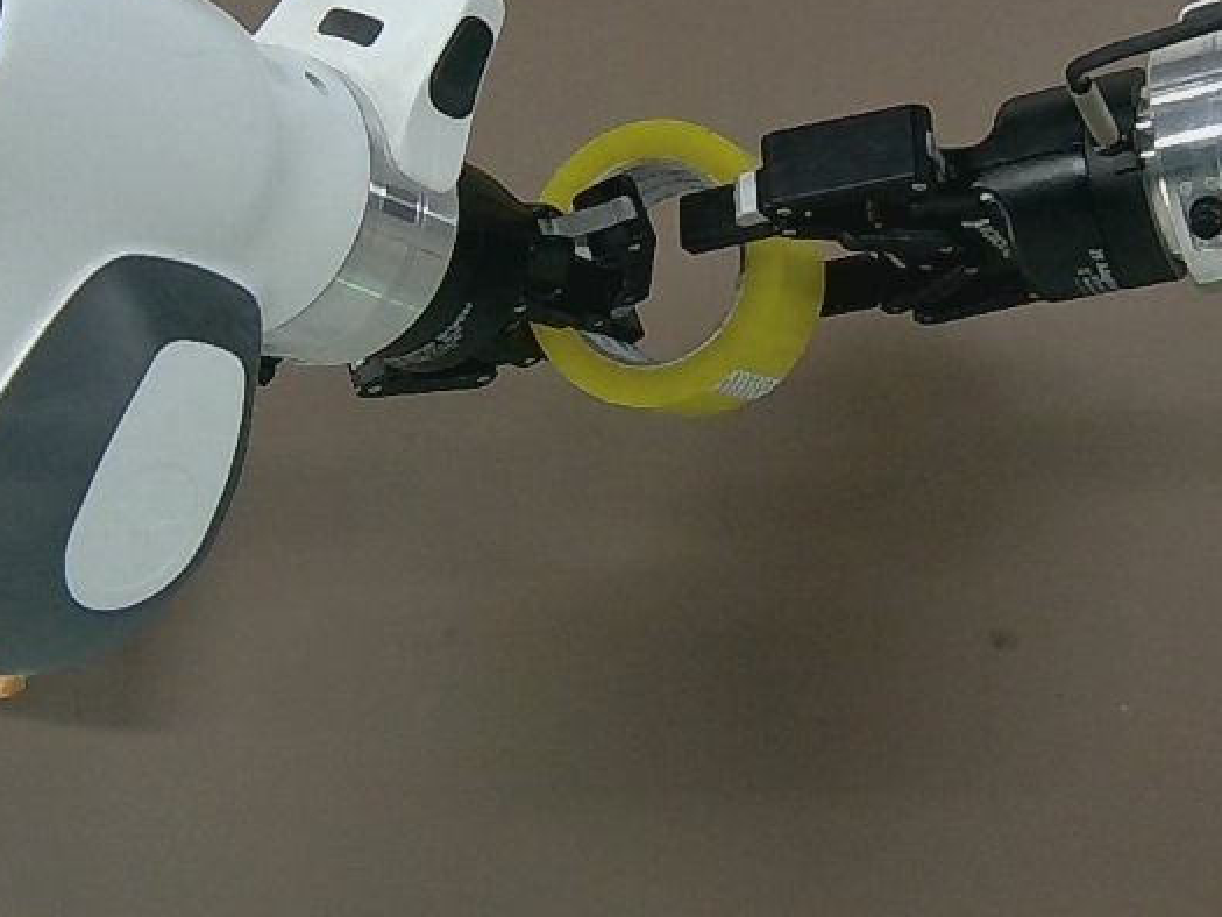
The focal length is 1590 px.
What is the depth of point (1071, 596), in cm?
84.1
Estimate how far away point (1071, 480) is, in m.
0.845
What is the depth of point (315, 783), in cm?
83.6
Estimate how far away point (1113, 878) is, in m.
0.824
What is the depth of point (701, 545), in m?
0.841
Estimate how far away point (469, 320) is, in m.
0.517
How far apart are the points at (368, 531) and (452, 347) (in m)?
0.352
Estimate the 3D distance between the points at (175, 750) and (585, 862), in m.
0.221
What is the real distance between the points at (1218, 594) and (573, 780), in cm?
35.3
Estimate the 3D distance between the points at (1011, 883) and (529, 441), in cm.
34.1
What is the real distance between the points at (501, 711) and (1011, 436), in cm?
30.5
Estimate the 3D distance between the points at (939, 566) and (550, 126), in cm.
31.4
